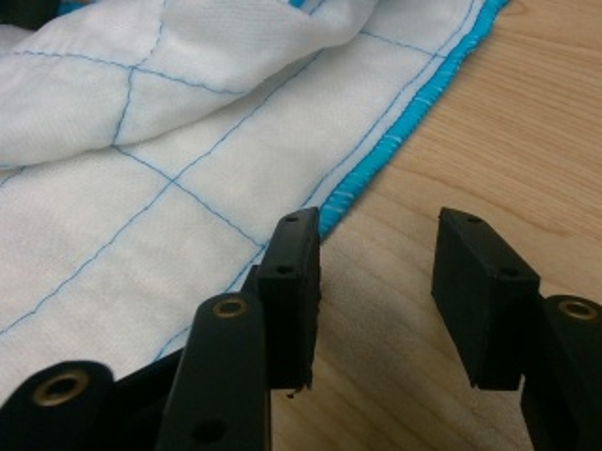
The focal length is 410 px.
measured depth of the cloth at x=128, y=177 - 5.5 in
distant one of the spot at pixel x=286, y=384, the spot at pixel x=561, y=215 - the spot at pixel x=561, y=215
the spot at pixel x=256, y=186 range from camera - 5.1 in
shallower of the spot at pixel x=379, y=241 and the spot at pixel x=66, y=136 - the spot at pixel x=379, y=241
